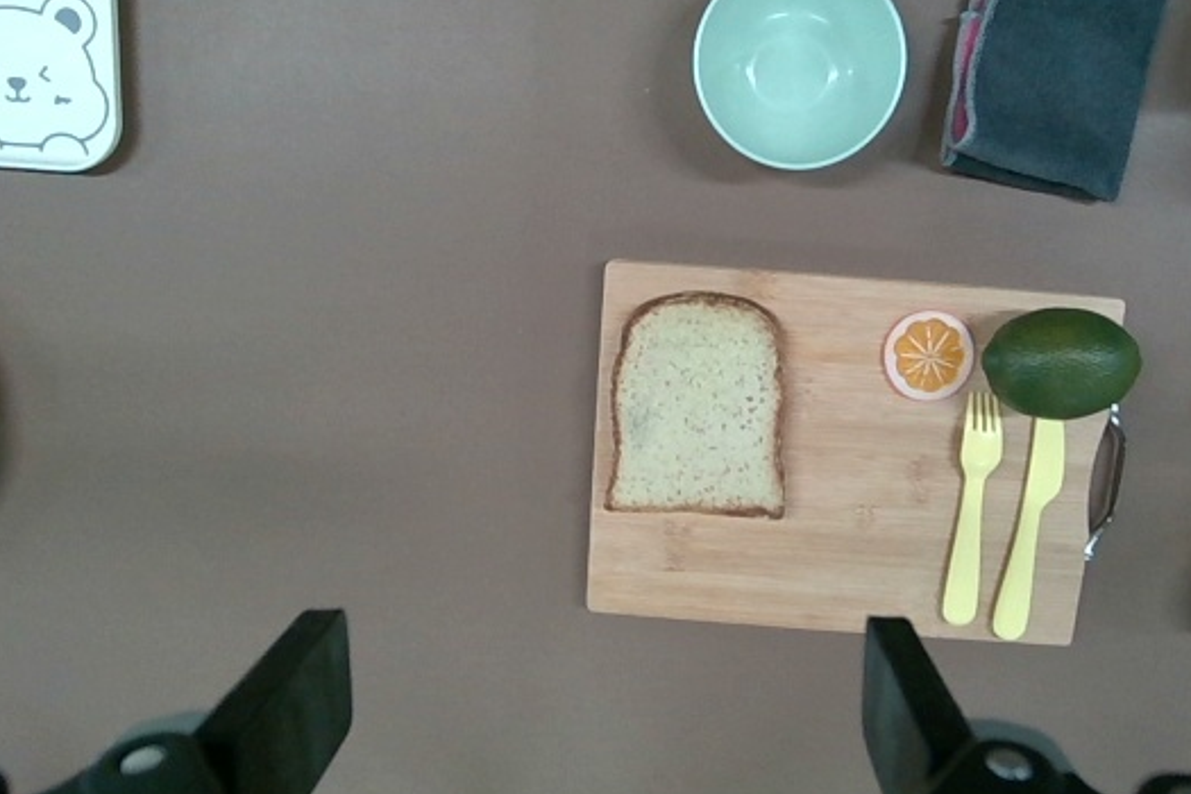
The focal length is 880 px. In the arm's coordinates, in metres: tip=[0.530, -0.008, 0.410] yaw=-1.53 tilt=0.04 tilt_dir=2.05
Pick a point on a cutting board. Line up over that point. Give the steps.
Cutting board: at (856, 547)
Where the gripper would land: (673, 329)
Offset right in the picture ~ 0.119 m
Offset up in the picture ~ -0.148 m
Picture right, in the arm's axes = (cos(yaw), sin(yaw)) = (cos(-1.53), sin(-1.53)) = (0.041, -0.999)
Picture up, in the arm's axes = (-sin(yaw), cos(yaw)) = (0.999, 0.041)
Move = offset right * picture right + offset up * picture up = 0.119 * (0.041, -0.999) + (-0.148) * (0.999, 0.041) = (-0.143, -0.125) m
Goal = tip + move = (0.530, -0.008) + (-0.143, -0.125) = (0.387, -0.133) m
Distance to move = sqrt((-0.143)**2 + (-0.125)**2) = 0.190 m
Lined up already (within 0.02 m)? 0.190 >= 0.02, so no
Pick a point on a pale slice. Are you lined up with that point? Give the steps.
Pale slice: at (699, 361)
Where the gripper would land: (673, 329)
Offset right in the picture ~ 0.016 m
Offset up in the picture ~ -0.019 m
Picture right, in the arm's axes = (cos(yaw), sin(yaw)) = (cos(-1.53), sin(-1.53)) = (0.041, -0.999)
Picture up, in the arm's axes = (-sin(yaw), cos(yaw)) = (0.999, 0.041)
Move = offset right * picture right + offset up * picture up = 0.016 * (0.041, -0.999) + (-0.019) * (0.999, 0.041) = (-0.018, -0.017) m
Goal = tip + move = (0.530, -0.008) + (-0.018, -0.017) = (0.512, -0.025) m
Distance to move = sqrt((-0.018)**2 + (-0.017)**2) = 0.025 m
Lined up (within 0.02 m)? 0.025 >= 0.02, so no
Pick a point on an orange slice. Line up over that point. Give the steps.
Orange slice: at (926, 348)
Where the gripper would land: (673, 329)
Offset right in the picture ~ 0.160 m
Offset up in the picture ~ -0.013 m
Picture right, in the arm's axes = (cos(yaw), sin(yaw)) = (cos(-1.53), sin(-1.53)) = (0.041, -0.999)
Picture up, in the arm's axes = (-sin(yaw), cos(yaw)) = (0.999, 0.041)
Move = offset right * picture right + offset up * picture up = 0.160 * (0.041, -0.999) + (-0.013) * (0.999, 0.041) = (-0.006, -0.160) m
Goal = tip + move = (0.530, -0.008) + (-0.006, -0.160) = (0.524, -0.168) m
Distance to move = sqrt((-0.006)**2 + (-0.160)**2) = 0.160 m
Lined up already (within 0.02 m)? 0.160 >= 0.02, so no
